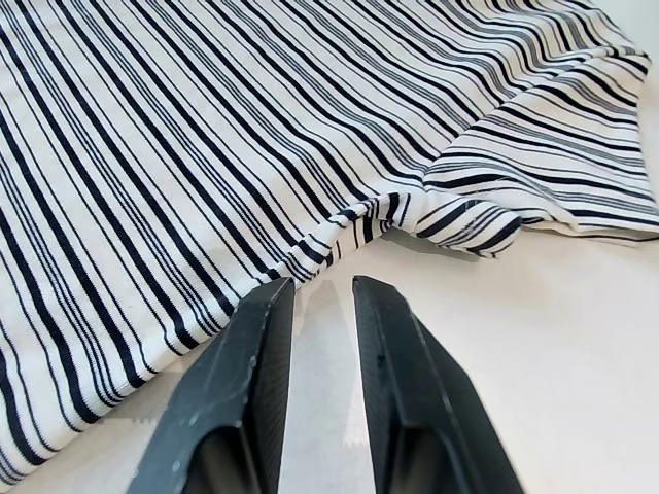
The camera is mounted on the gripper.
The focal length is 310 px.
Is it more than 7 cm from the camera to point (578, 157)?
Yes
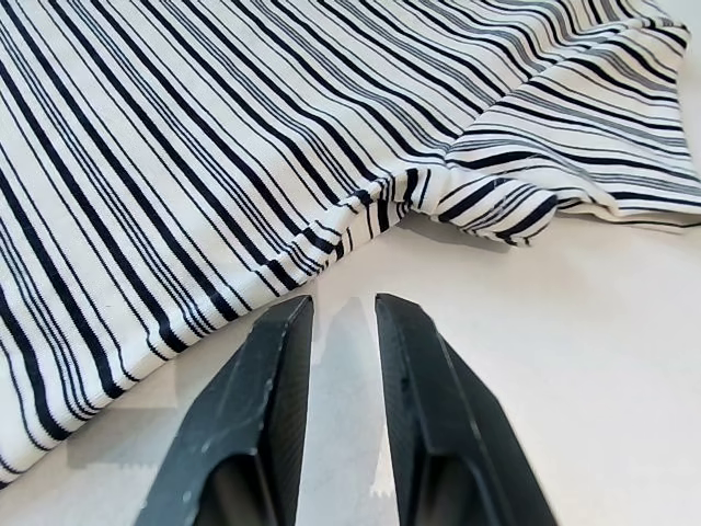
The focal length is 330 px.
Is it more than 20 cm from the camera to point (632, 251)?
No
